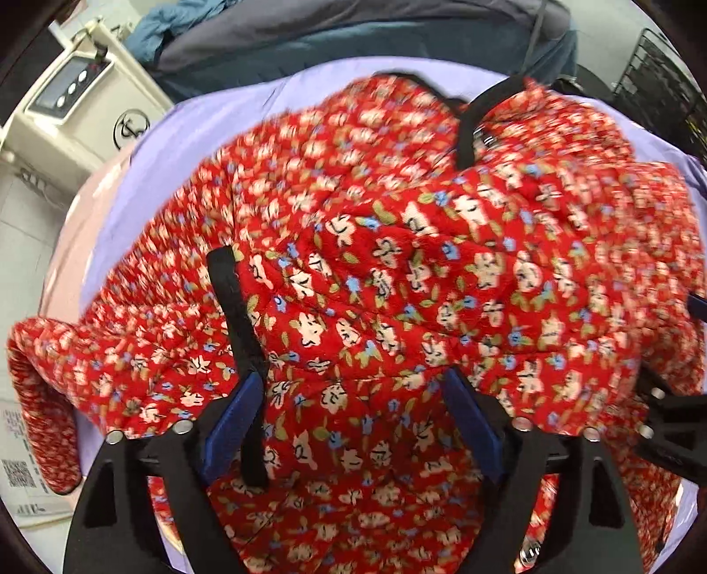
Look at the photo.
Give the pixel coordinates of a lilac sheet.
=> [186, 146]
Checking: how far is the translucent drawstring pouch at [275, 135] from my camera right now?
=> can't see any translucent drawstring pouch
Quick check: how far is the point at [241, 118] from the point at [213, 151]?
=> 5.0 centimetres
